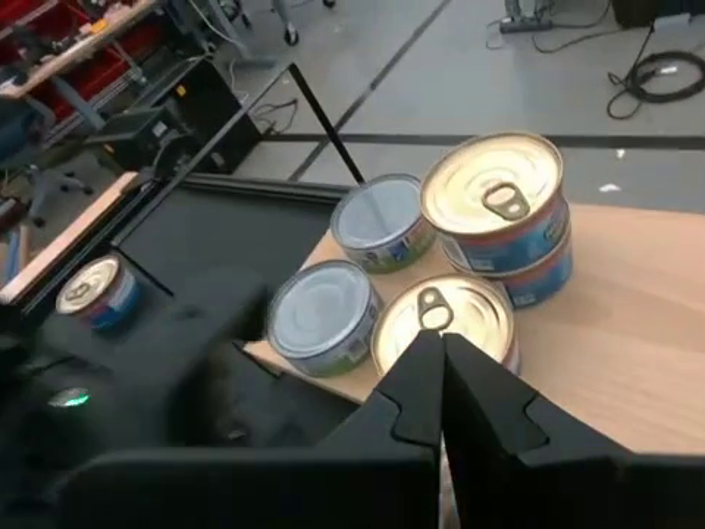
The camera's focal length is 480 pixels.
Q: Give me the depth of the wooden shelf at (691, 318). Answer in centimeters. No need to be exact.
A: 25 cm
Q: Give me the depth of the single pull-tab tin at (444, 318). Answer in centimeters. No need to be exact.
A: 28 cm
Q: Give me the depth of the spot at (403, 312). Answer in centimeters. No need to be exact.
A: 30 cm
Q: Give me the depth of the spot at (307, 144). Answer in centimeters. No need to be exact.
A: 258 cm
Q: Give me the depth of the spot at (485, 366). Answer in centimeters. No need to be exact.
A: 8 cm
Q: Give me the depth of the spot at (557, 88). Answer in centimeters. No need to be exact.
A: 199 cm
